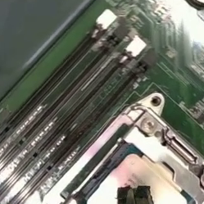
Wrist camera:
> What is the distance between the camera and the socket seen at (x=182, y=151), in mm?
178mm
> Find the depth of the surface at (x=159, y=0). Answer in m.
0.178m
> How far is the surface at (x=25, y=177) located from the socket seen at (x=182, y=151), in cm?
8.6cm
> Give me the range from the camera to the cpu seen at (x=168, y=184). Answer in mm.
177mm
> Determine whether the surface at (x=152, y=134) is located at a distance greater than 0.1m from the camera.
yep
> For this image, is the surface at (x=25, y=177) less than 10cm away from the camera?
nope
